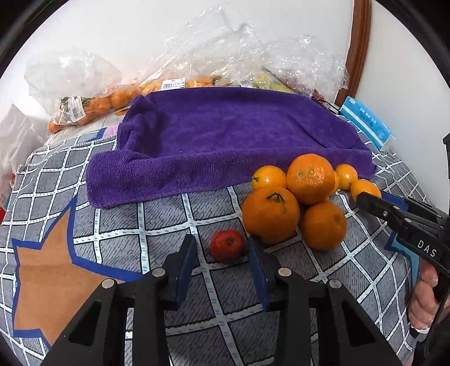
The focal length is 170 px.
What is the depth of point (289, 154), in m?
0.152
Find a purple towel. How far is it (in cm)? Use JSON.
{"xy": [202, 139], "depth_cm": 20.6}
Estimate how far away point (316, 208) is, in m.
0.121
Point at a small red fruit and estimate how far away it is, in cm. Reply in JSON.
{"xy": [227, 245], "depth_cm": 10.8}
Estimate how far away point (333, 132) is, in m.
0.251
